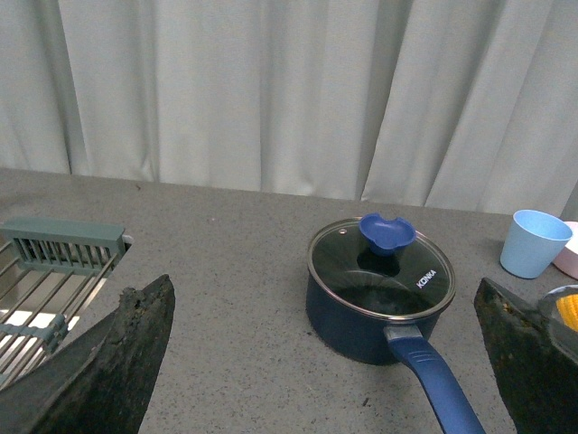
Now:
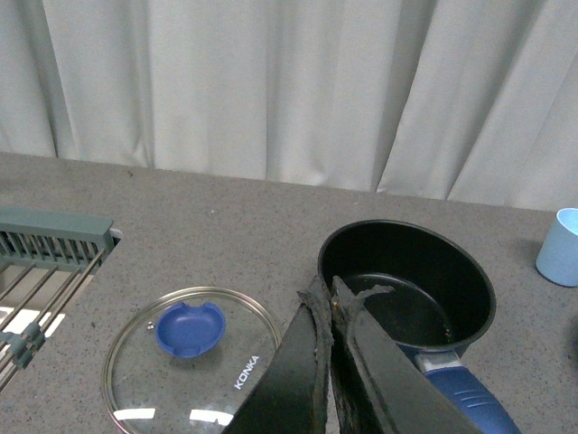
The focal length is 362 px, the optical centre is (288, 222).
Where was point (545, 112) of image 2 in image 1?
[504, 127]
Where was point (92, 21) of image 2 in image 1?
[107, 54]
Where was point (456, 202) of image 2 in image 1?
[432, 208]
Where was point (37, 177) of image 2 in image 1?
[54, 191]
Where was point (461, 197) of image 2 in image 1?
[437, 204]
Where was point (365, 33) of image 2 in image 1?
[344, 63]
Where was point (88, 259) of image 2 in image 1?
[102, 263]
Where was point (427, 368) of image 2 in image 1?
[391, 337]
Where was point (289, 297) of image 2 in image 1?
[281, 291]
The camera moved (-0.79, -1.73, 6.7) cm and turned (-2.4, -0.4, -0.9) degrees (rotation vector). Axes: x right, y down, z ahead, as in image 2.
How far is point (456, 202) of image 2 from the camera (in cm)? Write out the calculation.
Same point in image 1: (432, 208)
Lens distortion: small
Without the rotation = (432, 208) rotated by (2.4, 0.4, 0.9) degrees = (436, 195)
Shift in x = 436 − 456 = -20 px
Pixels from centre = 436 − 288 = 148 px
Depth = (focal length × move right − pixels from centre × move ahead) ÷ shift = (362 × (-0.79) − 148 × 6.7) ÷ (-20) = (-285.98 − 991.6) ÷ (-20) = -1277.58 ÷ (-20) = 63.9 cm
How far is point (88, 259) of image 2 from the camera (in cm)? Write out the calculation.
Same point in image 1: (102, 263)
Lens distortion: small
Without the rotation = (102, 263) rotated by (2.4, 0.4, 0.9) degrees = (105, 245)
Shift in x = 105 − 88 = 17 px
Pixels from centre = 105 − 288 = -183 px
Depth = (focal length × move right − pixels from centre × move ahead) ÷ shift = (362 × (-0.79) − (-183) × 6.7) ÷ 17 = (-285.98 − (-1226.1)) ÷ 17 = 940.12 ÷ 17 = 55.3 cm
